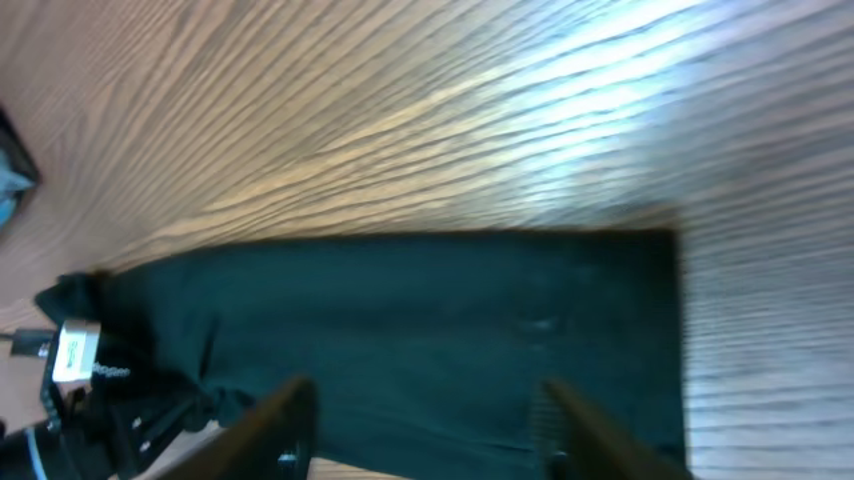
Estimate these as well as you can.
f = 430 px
1. How far away along the pointing direction is the black cloth seen at (429, 322) from the gripper fingertips? Answer in a sentence.
Along where the gripper points, the separation between its tips and the black cloth seen at (429, 322) is 0.134 metres.
